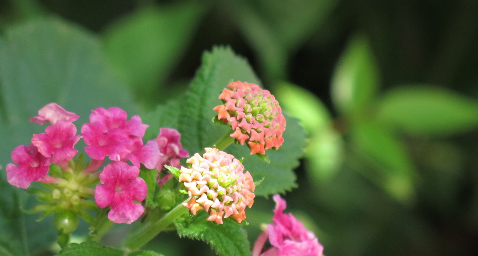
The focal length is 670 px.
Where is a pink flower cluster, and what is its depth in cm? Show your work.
Position in the image: (99, 147)
Endpoints: (16, 147), (178, 165)
Apparent span = sqrt((178 - 16)**2 + (165 - 147)**2) = 163 px
True span ~ 2.6 cm
Depth = focal length * true span / apparent span = 670 * 2.6 / 163 = 10.7 cm
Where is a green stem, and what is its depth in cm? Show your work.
Position in the image: (152, 227)
Endpoints: (124, 246), (183, 205)
Apparent span = sqrt((183 - 124)**2 + (246 - 205)**2) = 72 px
True span ~ 1.2 cm
Depth = focal length * true span / apparent span = 670 * 1.2 / 72 = 11.2 cm
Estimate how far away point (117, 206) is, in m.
0.104
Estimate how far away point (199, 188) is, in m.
0.101
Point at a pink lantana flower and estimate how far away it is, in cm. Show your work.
Position in the image: (111, 134)
Endpoints: (84, 139), (147, 126)
Apparent span = sqrt((147 - 84)**2 + (139 - 126)**2) = 64 px
True span ~ 1.0 cm
Depth = focal length * true span / apparent span = 670 * 1.0 / 64 = 10.5 cm
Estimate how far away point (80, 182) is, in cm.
11.5
